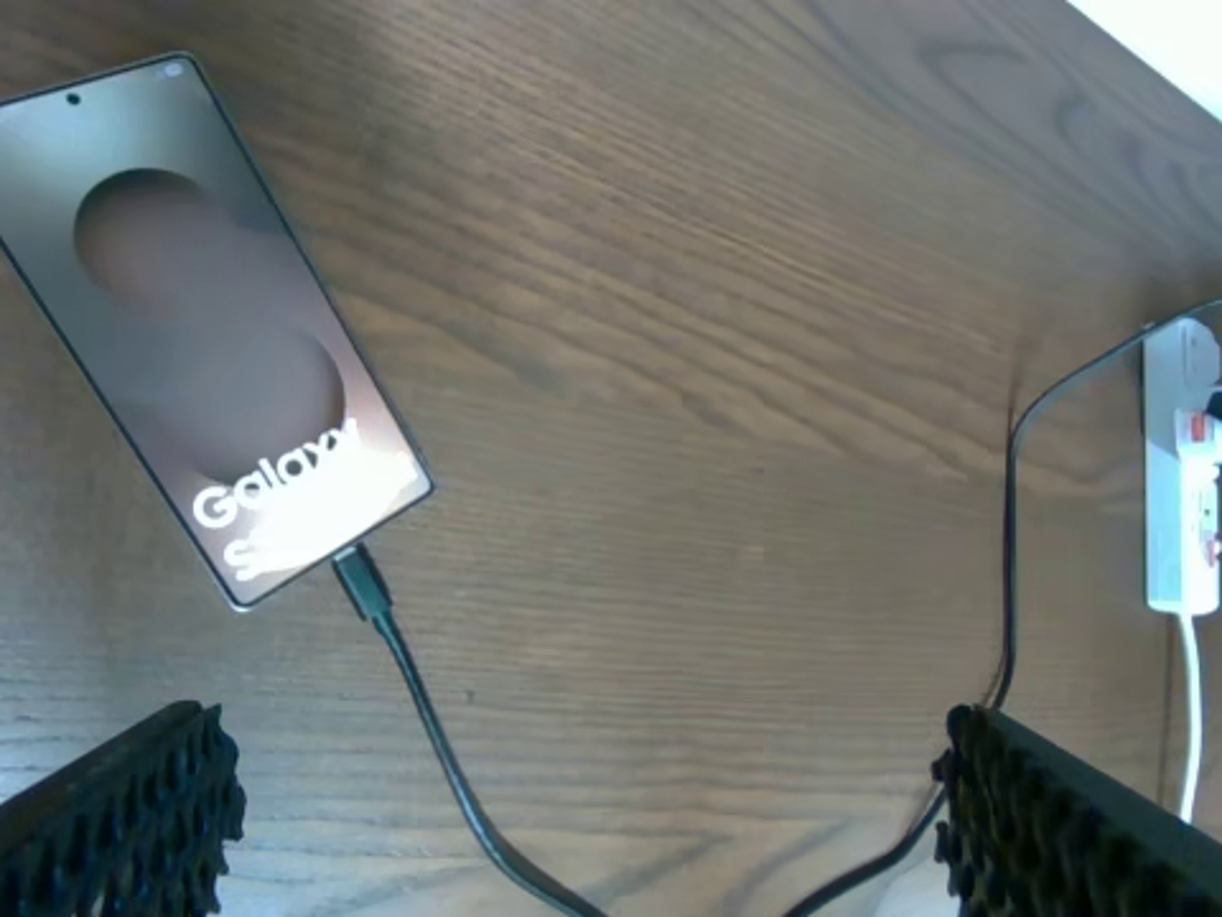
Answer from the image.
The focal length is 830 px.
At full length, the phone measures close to 0.161 m.
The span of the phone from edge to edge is 0.075 m.
